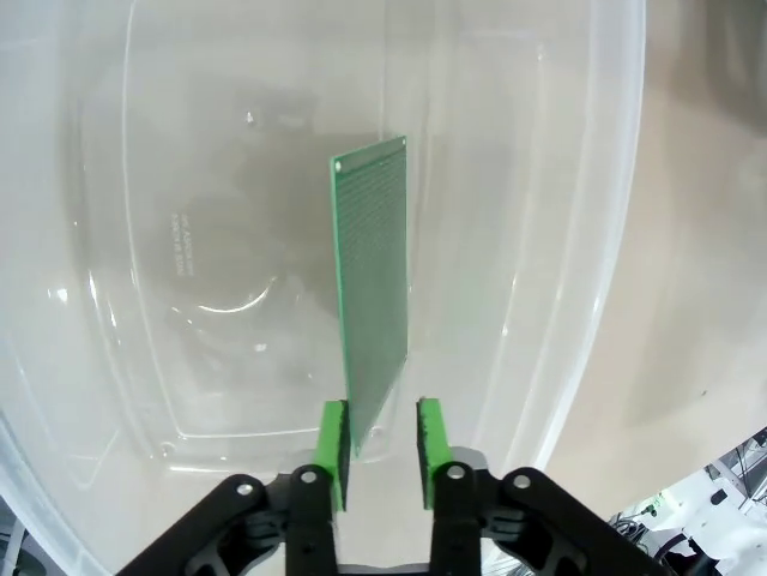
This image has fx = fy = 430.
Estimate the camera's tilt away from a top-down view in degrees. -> 29 deg.
